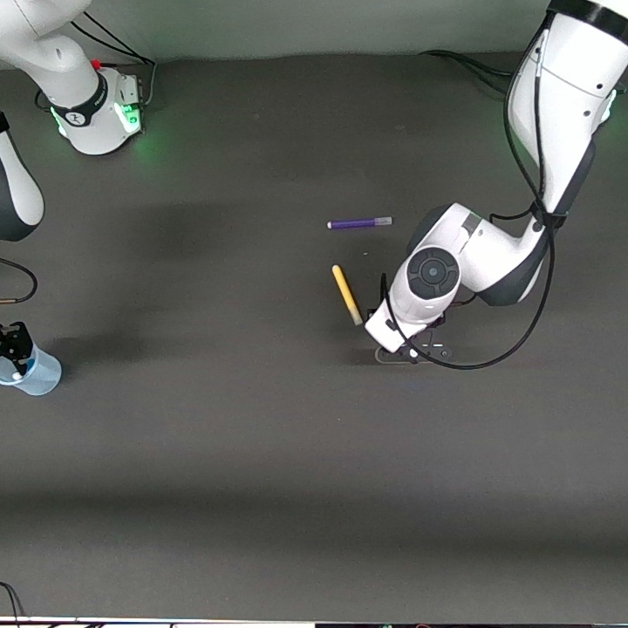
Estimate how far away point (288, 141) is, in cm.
124.7
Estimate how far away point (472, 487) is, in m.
0.990
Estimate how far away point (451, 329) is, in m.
1.092
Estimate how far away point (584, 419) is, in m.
1.019
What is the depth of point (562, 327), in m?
1.084
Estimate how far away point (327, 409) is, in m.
1.050
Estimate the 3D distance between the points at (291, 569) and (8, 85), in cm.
125.4
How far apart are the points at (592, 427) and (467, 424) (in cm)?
21.9
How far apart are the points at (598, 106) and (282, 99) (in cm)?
78.6
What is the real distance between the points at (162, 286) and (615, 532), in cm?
93.7
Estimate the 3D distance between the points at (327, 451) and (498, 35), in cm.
100.7
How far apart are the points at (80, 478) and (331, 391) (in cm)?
47.7
